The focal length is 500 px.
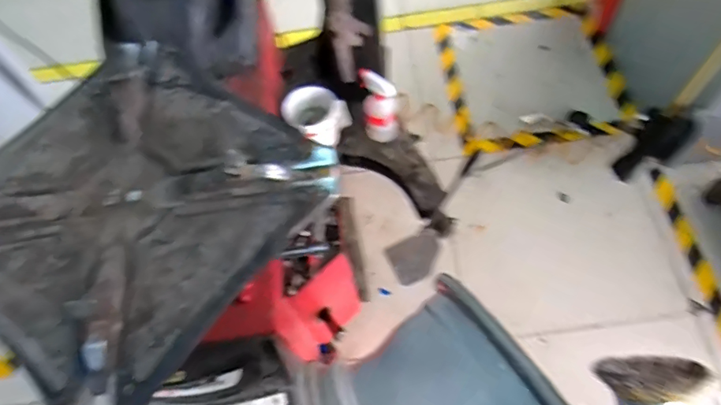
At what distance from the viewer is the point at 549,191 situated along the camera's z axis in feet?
5.19

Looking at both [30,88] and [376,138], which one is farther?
[30,88]

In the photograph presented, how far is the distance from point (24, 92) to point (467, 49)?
178.4cm

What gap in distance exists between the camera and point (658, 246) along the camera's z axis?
148.3 centimetres

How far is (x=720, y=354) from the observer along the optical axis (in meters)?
1.36

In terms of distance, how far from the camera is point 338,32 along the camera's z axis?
117.3cm

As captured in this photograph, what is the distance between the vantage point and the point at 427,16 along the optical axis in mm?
1938

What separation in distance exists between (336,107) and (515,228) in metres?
0.70

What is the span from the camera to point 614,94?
5.639 ft

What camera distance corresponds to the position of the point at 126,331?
0.74 m

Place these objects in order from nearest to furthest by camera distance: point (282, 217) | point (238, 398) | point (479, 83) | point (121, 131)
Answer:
1. point (282, 217)
2. point (121, 131)
3. point (238, 398)
4. point (479, 83)

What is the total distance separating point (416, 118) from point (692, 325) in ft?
3.31

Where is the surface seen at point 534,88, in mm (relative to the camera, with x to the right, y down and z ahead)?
(612, -401, 1762)

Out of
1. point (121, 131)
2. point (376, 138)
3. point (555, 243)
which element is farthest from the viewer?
point (555, 243)

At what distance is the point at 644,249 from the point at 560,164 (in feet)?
1.15

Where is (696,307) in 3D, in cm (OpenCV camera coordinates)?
(94.9, 29.8, 141.5)

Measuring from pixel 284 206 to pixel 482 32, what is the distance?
4.632 feet

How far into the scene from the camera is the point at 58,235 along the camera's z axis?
0.83m

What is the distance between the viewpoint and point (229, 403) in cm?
114.7

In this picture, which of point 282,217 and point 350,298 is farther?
point 350,298

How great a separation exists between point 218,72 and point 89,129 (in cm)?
43.0

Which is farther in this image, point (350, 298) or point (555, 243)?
point (555, 243)

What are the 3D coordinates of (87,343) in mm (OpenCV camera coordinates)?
(-389, 201, 714)
